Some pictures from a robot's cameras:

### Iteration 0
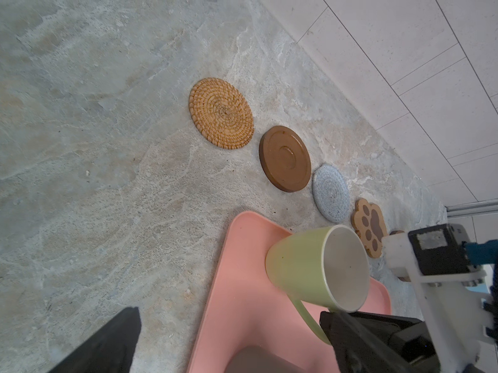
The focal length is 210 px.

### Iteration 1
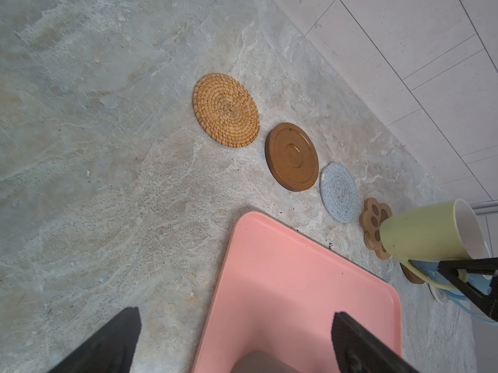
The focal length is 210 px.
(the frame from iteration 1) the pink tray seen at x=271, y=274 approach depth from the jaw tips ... 15 cm
